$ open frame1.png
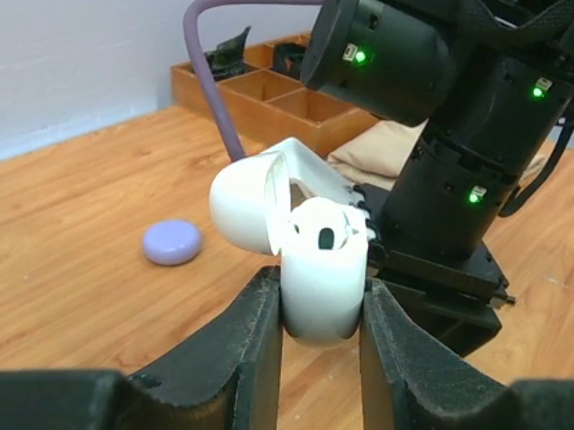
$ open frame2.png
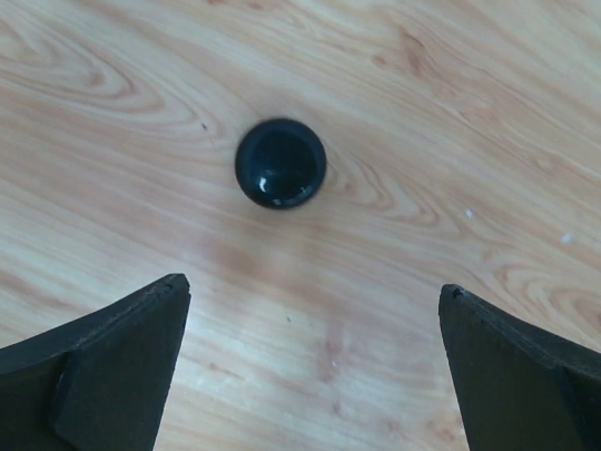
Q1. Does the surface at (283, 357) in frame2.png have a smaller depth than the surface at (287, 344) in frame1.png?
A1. yes

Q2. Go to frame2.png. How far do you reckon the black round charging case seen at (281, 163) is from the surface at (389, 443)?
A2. 17.9 centimeters

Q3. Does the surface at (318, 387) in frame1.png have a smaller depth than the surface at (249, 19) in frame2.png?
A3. no

